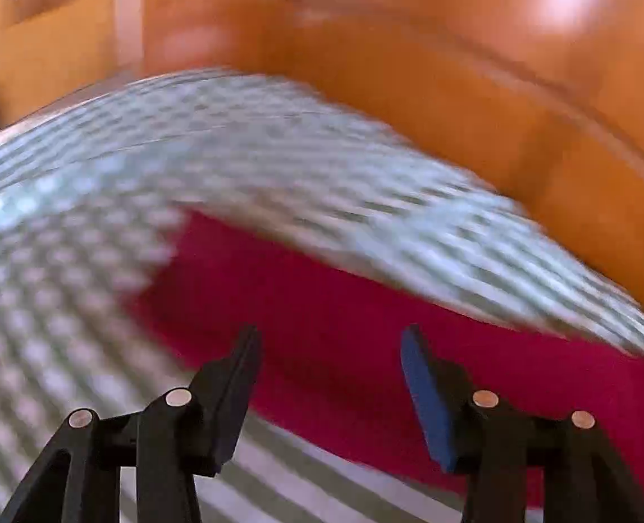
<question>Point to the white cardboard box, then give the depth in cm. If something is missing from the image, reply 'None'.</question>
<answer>None</answer>
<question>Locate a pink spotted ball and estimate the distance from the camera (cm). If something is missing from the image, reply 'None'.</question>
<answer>None</answer>
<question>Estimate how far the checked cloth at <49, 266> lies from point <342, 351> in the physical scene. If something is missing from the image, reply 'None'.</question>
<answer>21.1 cm</answer>
